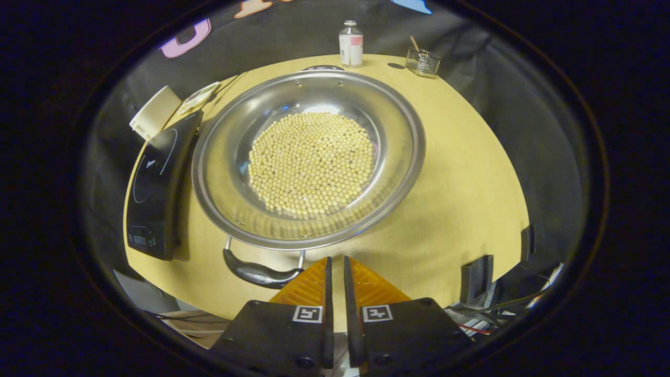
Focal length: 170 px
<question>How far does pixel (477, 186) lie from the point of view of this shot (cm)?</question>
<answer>Roughly 19.4 cm.</answer>
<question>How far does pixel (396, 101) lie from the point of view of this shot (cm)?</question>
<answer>Roughly 17.4 cm.</answer>
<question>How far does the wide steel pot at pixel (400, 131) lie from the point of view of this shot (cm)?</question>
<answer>Roughly 18.0 cm.</answer>
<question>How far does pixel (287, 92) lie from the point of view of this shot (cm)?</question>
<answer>Roughly 22.8 cm.</answer>
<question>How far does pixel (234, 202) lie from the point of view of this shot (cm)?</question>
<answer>Roughly 17.8 cm.</answer>
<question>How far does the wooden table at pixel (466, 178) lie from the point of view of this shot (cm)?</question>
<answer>Roughly 20.1 cm.</answer>
